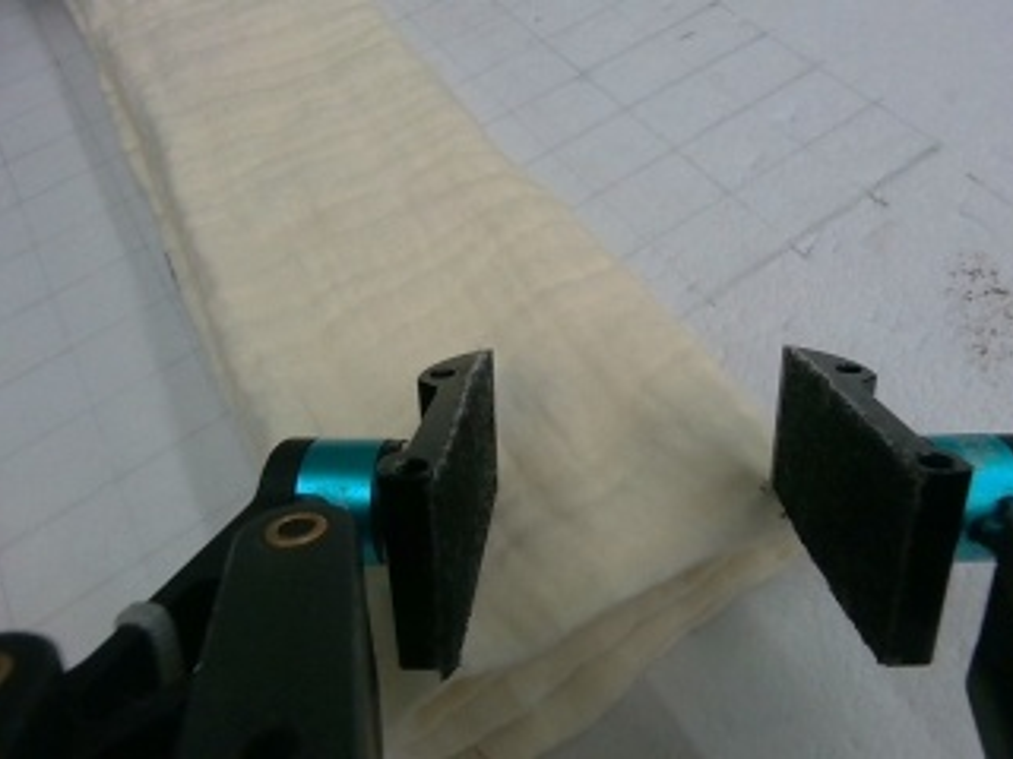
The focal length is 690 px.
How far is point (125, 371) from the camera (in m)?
0.149
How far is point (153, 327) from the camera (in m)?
0.155
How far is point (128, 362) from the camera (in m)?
0.150
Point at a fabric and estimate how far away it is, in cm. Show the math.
Pixel: (378, 257)
Edge pixels: (235, 407), (596, 244)
Apparent size = √((596 − 235)² + (407 − 244)²) = 396 px
Actual size ≈ 7.9 cm
Depth = focal length × actual size / apparent size = 690 × 7.9 / 396 = 13.8 cm
